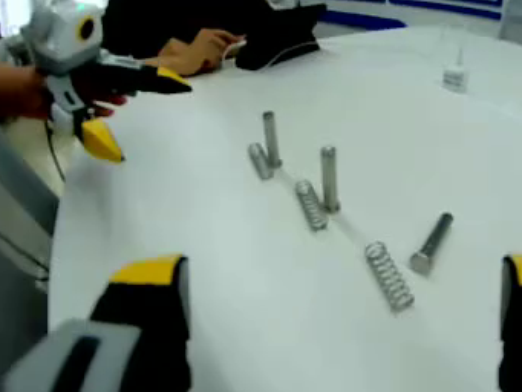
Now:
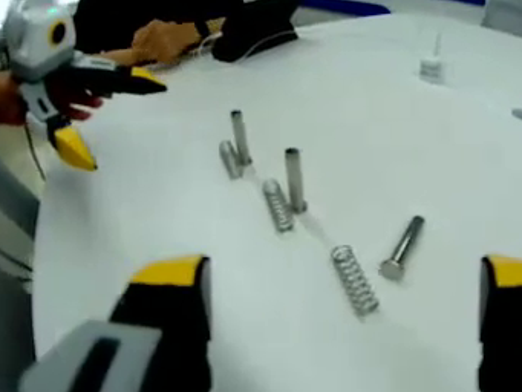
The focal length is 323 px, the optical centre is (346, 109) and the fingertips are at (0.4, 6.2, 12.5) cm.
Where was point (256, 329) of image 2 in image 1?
[285, 326]
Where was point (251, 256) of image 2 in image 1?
[283, 254]
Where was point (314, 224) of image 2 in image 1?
[346, 222]
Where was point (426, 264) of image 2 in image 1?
[451, 261]
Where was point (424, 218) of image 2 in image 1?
[452, 216]
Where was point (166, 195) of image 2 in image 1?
[193, 193]
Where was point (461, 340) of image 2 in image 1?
[482, 338]
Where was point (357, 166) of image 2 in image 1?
[386, 168]
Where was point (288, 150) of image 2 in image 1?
[323, 151]
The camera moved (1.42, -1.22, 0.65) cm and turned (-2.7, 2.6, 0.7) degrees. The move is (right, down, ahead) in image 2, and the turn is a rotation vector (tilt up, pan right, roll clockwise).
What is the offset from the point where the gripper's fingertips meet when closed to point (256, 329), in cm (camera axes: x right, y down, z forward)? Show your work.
Match in image 1: (285, 326)
Lens distortion: too large to triangulate
Estimated depth ≈ 15.6 cm
Right of the camera ≈ -5.4 cm
Down from the camera ≈ 13.3 cm
Offset = (right, down, depth) - fingertips = (-5.4, 13.3, 15.6) - (0.4, 6.2, 12.5) = (-5.8, 7.1, 3.1) cm
Between the fingers? no
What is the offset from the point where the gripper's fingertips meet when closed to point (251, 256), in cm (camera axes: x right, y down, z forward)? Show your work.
Match in image 1: (283, 254)
Lens distortion: too large to triangulate
Estimated depth ≈ 21.0 cm
Right of the camera ≈ -6.9 cm
Down from the camera ≈ 10.7 cm
Offset = (right, down, depth) - fingertips = (-6.9, 10.7, 21.0) - (0.4, 6.2, 12.5) = (-7.3, 4.5, 8.5) cm
Between the fingers? no
